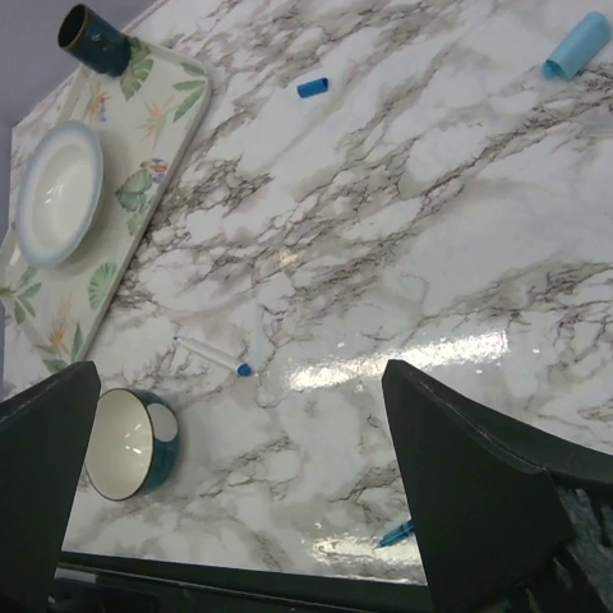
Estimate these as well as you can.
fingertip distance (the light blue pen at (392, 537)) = 0.306m.
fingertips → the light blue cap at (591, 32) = 0.369m.
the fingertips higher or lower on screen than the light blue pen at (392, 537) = Higher.
